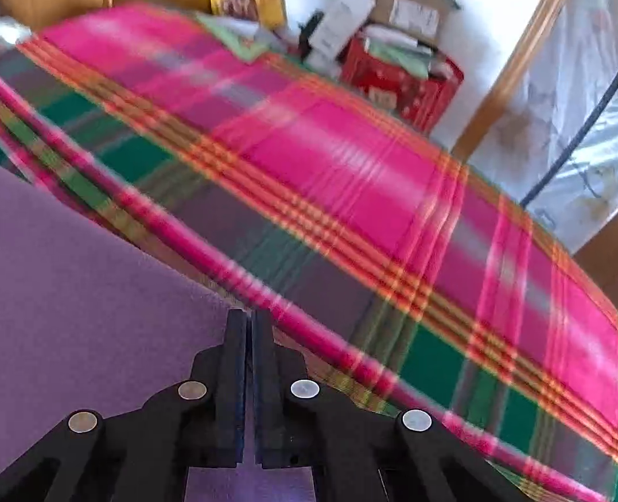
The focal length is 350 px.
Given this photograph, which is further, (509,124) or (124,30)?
(509,124)

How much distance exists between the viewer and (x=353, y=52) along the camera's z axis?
2.713 feet

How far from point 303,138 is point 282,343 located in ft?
0.492

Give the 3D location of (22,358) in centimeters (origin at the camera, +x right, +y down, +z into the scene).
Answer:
(-11.3, 4.7, 10.3)

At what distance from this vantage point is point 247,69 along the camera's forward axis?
28.1cm

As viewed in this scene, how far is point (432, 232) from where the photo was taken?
234 millimetres

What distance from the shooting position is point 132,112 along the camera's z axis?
0.685 feet

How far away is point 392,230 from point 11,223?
21.9 centimetres

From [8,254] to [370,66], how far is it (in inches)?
34.00

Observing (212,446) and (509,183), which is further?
(509,183)

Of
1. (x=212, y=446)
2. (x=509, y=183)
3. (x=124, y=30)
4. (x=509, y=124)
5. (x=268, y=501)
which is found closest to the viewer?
(x=212, y=446)

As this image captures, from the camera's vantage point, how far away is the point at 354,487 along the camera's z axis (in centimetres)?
5.1

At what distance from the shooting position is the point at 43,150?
0.167 m

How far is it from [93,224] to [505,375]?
0.248m

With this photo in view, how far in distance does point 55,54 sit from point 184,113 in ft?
0.529

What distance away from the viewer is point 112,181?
0.174 m

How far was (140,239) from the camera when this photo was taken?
0.161 m

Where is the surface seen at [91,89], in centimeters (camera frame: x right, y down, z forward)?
(-16.1, -12.2, 21.0)

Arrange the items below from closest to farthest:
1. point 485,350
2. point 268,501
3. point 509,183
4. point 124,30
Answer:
point 268,501 → point 485,350 → point 124,30 → point 509,183

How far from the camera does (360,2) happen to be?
0.781 meters

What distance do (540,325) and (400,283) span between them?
133 millimetres

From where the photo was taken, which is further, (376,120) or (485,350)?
(376,120)

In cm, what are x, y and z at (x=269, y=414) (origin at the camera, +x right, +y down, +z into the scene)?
(-0.8, 3.7, 7.4)
